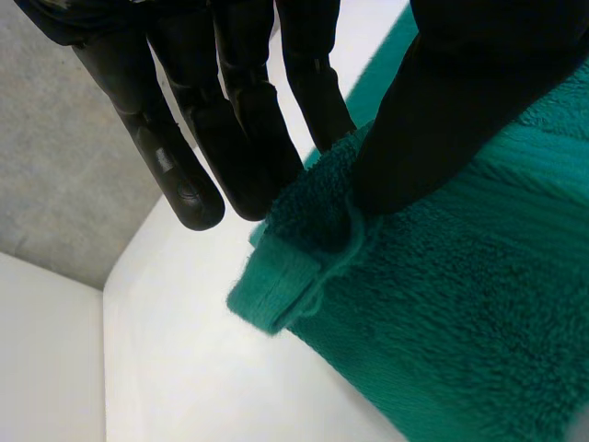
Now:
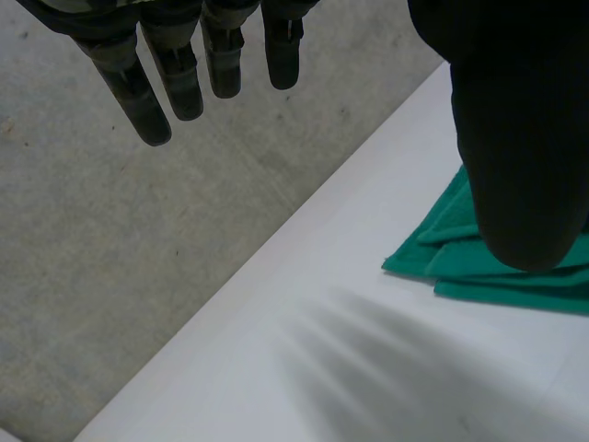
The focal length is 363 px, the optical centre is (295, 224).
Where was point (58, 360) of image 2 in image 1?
[72, 205]
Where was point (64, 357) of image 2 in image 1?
[78, 202]
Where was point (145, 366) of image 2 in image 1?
[159, 202]
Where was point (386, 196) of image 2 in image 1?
out of view
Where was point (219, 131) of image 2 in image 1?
out of view
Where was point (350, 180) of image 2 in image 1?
out of view
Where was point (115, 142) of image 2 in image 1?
out of view
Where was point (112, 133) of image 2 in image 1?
out of view
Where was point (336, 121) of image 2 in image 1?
out of view
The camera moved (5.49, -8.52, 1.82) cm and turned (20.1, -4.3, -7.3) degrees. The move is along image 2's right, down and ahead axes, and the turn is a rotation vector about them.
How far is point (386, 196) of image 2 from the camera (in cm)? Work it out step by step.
In image 1: out of view, so can't triangulate
Depth ≈ 47.9 cm
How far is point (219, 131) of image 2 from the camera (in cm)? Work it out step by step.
In image 1: out of view, so can't triangulate
Depth ≈ 64.6 cm
